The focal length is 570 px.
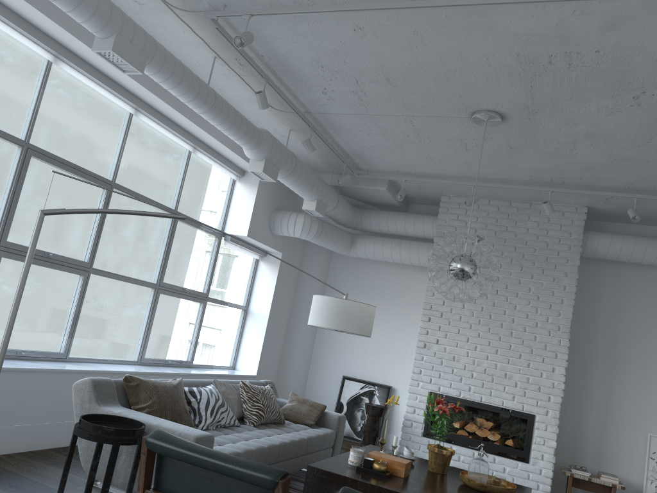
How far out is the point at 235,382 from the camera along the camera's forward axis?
508 cm

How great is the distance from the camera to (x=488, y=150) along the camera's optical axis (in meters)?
5.39

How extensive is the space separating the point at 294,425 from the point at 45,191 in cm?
1720

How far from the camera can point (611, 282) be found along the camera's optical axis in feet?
22.0

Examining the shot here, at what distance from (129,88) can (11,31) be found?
1.05 m

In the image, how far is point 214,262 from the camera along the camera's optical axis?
21.5 ft

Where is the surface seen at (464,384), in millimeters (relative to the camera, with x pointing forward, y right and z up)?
(6488, 1547, -1569)

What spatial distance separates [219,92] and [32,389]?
296 cm

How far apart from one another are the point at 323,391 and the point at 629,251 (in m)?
4.13

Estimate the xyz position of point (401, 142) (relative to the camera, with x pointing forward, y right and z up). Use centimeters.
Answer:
(562, 73, 103)

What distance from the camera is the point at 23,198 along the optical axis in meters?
18.4

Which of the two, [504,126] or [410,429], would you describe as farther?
[410,429]

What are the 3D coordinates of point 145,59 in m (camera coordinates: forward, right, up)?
(3.76, -1.21, 1.24)

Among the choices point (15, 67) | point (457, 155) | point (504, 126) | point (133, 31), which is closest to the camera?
point (133, 31)

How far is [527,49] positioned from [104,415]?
339 centimetres

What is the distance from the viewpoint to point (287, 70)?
4.56 meters

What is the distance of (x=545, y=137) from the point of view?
486 cm

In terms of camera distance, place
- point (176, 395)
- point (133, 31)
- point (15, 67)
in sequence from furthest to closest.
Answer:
point (15, 67) > point (176, 395) > point (133, 31)

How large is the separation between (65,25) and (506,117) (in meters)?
3.38

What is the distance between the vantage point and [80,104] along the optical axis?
20302 millimetres

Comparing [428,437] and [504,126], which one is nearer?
[504,126]

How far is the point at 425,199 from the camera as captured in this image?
7.49 metres

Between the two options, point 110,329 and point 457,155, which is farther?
point 110,329
